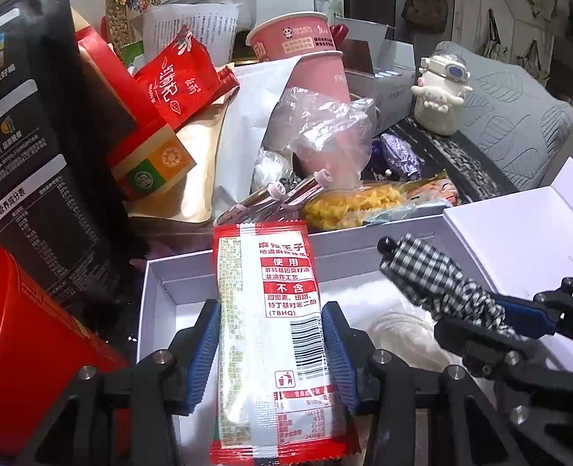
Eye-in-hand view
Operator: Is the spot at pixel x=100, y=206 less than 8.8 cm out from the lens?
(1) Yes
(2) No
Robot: (2) No
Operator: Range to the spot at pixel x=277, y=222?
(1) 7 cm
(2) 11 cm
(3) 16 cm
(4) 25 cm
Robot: (3) 16 cm
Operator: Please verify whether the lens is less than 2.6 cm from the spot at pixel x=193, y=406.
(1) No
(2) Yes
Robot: (1) No
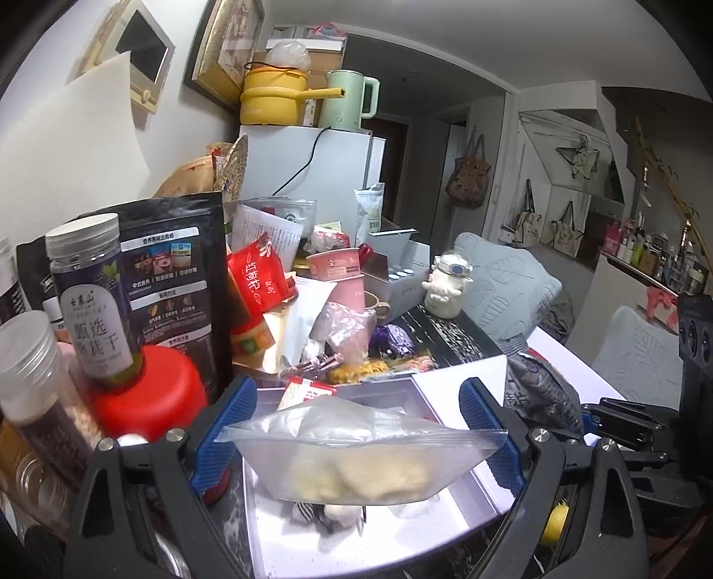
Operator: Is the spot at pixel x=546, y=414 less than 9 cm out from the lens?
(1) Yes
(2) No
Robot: (2) No
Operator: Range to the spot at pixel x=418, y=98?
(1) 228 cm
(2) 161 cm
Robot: (1) 228 cm
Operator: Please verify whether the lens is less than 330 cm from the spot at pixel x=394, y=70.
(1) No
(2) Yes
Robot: (2) Yes
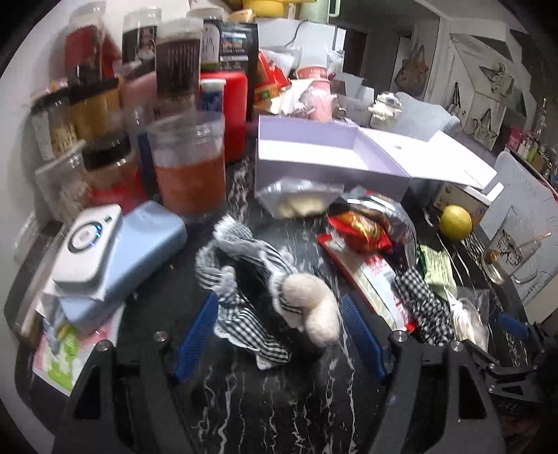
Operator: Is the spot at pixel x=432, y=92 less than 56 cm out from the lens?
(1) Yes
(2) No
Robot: (2) No
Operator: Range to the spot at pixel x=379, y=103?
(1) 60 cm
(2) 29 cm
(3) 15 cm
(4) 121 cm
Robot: (1) 60 cm
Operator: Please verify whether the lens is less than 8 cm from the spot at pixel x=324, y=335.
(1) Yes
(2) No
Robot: (2) No
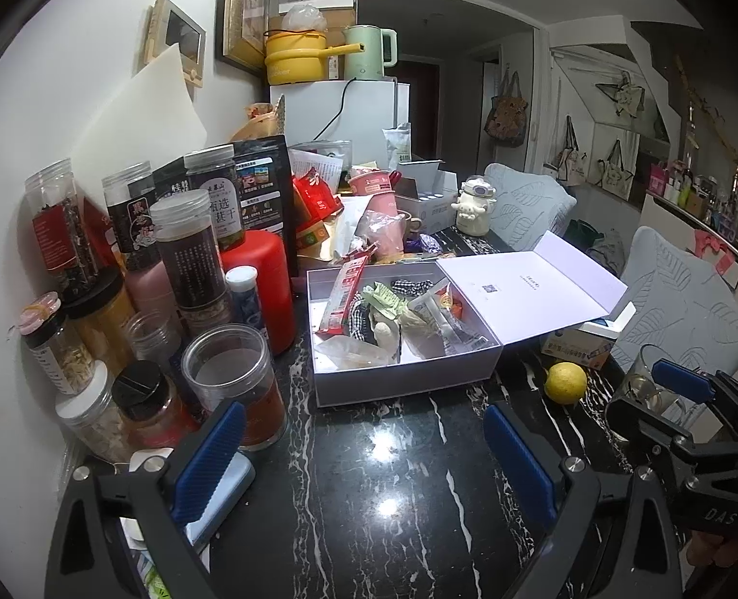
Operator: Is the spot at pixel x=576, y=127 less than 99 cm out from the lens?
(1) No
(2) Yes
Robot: (1) No
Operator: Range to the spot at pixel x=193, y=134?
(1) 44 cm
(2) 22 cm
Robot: (1) 44 cm
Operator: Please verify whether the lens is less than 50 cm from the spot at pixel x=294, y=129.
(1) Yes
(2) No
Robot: (2) No
